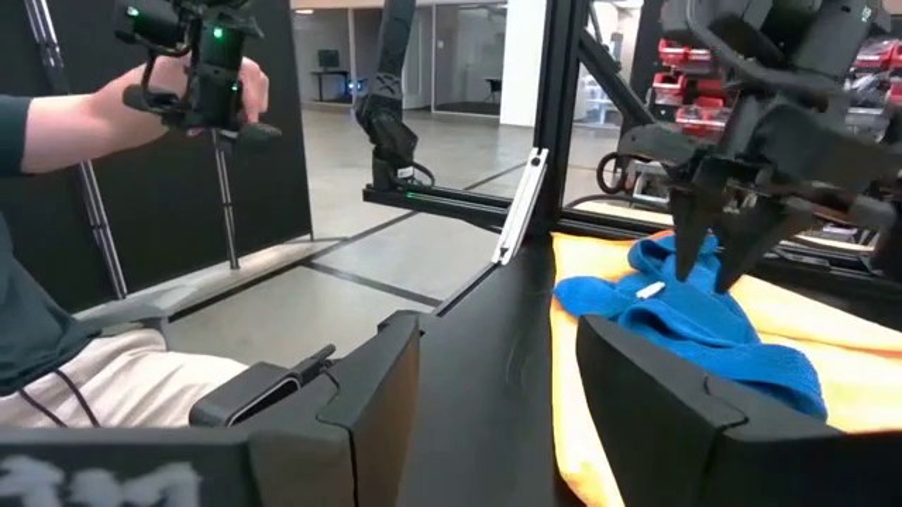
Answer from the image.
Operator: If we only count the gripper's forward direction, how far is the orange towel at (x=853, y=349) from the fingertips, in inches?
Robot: Roughly 7.1 inches ahead of the tips.
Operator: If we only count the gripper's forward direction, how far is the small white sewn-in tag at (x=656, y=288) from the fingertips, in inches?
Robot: Roughly 8.9 inches ahead of the tips.
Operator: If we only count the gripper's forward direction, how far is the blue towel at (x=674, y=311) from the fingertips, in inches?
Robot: Roughly 7.2 inches ahead of the tips.
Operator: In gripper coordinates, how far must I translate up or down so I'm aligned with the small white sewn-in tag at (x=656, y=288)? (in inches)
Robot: Go 3.6 inches down.
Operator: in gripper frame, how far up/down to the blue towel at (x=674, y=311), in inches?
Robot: In the gripper's frame, the vertical correction needed to align with the blue towel at (x=674, y=311) is 3.5 inches down.
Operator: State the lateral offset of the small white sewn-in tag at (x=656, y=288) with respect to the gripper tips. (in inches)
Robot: Roughly 5.7 inches to the right.
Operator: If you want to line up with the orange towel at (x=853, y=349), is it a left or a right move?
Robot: Right, judging by the image.
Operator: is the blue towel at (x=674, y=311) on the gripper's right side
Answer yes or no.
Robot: yes
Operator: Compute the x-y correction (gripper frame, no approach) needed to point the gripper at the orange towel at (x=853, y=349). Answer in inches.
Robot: It's 10.7 inches to the right and 4.7 inches down.
